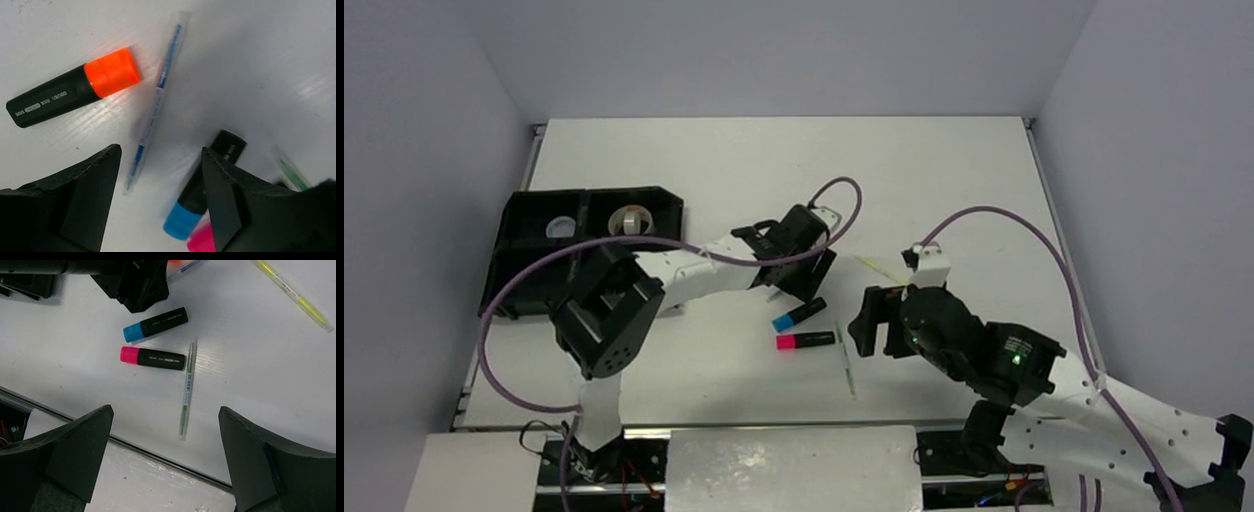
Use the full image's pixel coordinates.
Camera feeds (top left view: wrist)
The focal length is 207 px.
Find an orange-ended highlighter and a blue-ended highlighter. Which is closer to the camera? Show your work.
Orange-ended highlighter: pixel (74, 94), depth ≈ 14.7 cm
Blue-ended highlighter: pixel (193, 193), depth ≈ 16.9 cm
Compare the depths: 14.7 < 16.9
Closer to the camera: orange-ended highlighter
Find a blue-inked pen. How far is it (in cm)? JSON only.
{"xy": [158, 100], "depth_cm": 16.1}
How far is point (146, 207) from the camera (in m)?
0.192
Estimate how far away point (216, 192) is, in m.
0.104
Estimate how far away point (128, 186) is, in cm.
18.5
